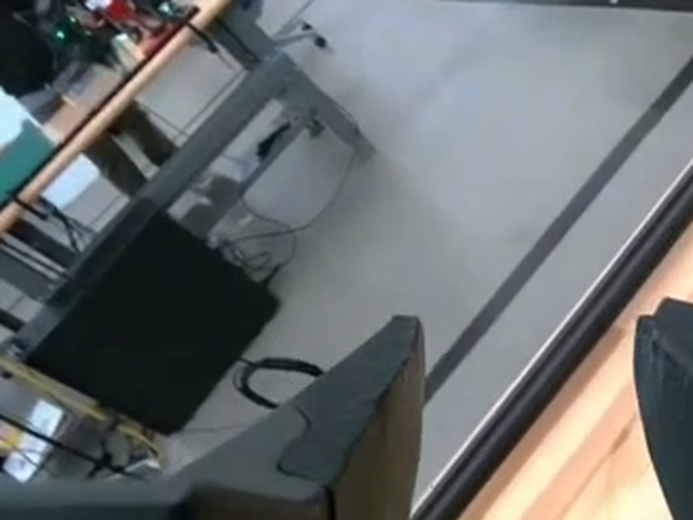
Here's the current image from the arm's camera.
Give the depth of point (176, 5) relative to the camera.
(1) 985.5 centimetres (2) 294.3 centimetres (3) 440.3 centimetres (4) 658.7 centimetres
2
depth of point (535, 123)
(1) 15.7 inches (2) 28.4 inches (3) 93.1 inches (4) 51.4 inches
3
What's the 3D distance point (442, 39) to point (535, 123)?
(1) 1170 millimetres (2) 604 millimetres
1
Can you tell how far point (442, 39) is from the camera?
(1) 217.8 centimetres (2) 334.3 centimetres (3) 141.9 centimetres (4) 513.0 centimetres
2
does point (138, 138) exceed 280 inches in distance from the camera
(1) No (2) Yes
1
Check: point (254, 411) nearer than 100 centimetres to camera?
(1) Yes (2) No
2
